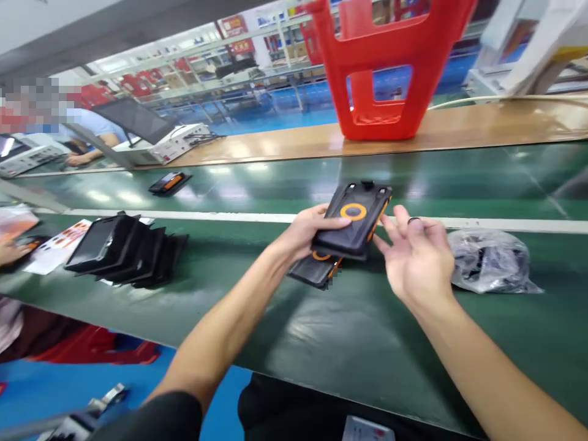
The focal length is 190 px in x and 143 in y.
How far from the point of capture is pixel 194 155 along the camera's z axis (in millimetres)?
1217

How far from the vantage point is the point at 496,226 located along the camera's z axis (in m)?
0.388

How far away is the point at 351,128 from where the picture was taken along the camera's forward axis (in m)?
0.751

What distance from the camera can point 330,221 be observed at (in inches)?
11.39

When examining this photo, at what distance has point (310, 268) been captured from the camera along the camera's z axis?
40.8 cm

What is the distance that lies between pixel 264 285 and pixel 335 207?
0.656 ft

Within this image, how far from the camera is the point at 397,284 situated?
0.800 ft

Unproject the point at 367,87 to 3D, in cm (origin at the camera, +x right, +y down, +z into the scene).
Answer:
(32.2, -77.0, 82.4)

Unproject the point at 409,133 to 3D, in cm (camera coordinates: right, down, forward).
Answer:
(42.7, -42.4, 68.4)

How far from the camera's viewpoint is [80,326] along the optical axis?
0.806 meters

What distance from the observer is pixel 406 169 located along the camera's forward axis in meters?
0.785

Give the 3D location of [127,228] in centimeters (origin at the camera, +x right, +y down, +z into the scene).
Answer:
(-39.6, 2.7, 48.8)

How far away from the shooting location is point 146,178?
1.361 metres
